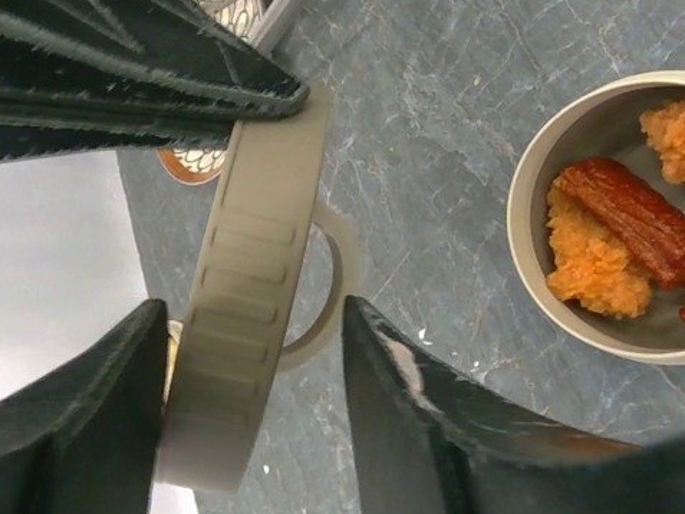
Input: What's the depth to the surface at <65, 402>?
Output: ~82 mm
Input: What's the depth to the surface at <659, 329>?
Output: ~287 mm
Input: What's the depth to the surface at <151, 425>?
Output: ~115 mm
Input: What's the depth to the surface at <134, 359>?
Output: ~101 mm
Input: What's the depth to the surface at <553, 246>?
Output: ~306 mm
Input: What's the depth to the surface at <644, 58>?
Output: ~303 mm
